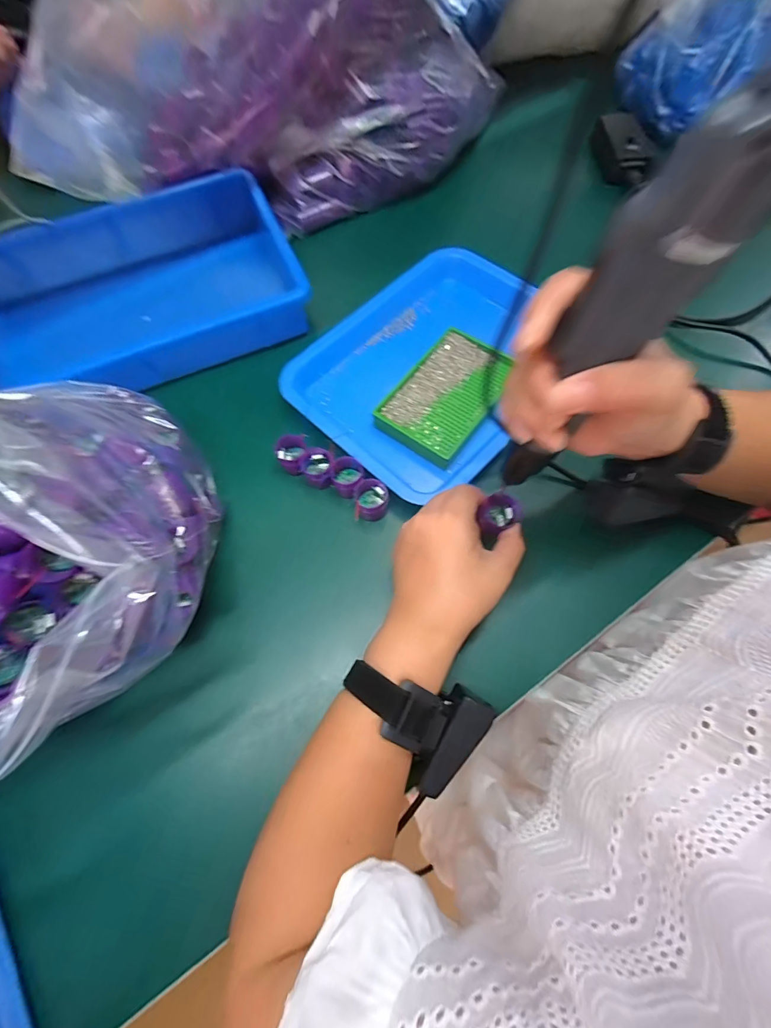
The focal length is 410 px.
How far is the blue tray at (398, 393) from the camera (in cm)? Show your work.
Endpoints: (334, 442), (518, 277)
Physical size ≈ 26.5 cm
Apparent size = √((518 − 334)² + (442 − 277)²) = 247 px
Distance from the camera = focal length × physical size / apparent size = 410 × 26.5 / 247 = 44.0 cm
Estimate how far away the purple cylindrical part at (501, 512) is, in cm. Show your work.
Endpoints: (479, 531), (518, 503)
Physical size ≈ 3.9 cm
Apparent size = √((518 − 479)² + (531 − 503)²) = 48 px
Distance from the camera = focal length × physical size / apparent size = 410 × 3.9 / 48 = 33.3 cm
